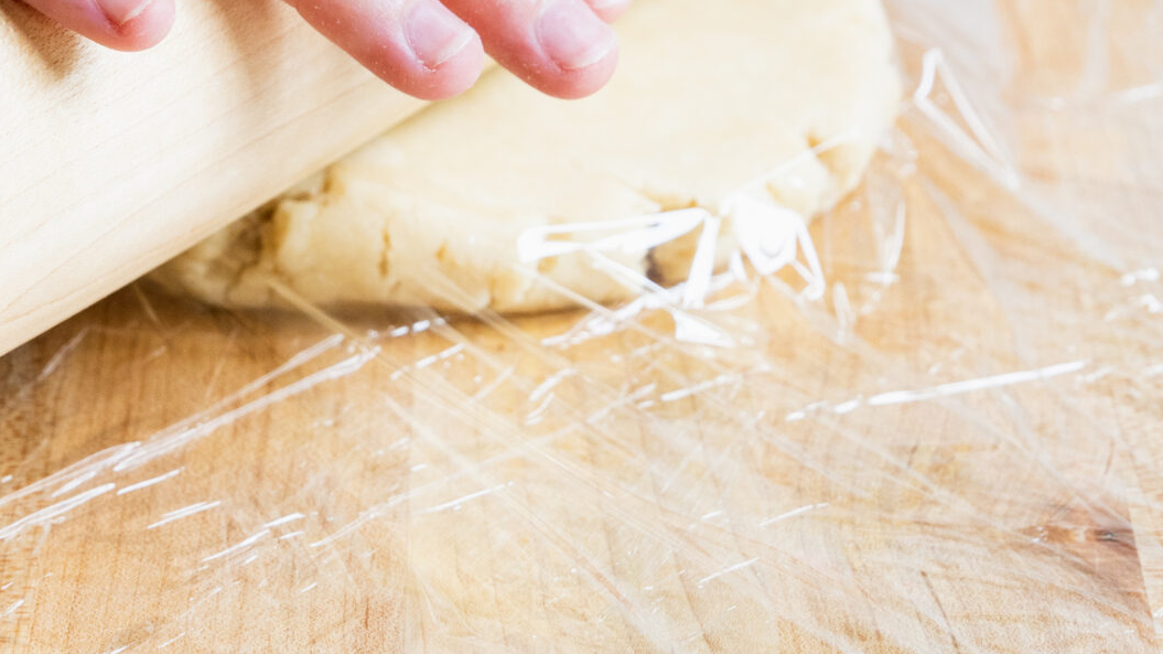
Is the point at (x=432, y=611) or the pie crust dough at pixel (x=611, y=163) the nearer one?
I'd say the point at (x=432, y=611).
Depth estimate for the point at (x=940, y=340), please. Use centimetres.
It's 53.1cm away.
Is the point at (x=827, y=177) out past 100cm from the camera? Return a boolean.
false
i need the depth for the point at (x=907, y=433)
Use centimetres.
51.1cm.
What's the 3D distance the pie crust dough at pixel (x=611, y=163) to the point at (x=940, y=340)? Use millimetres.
Close to 57mm.
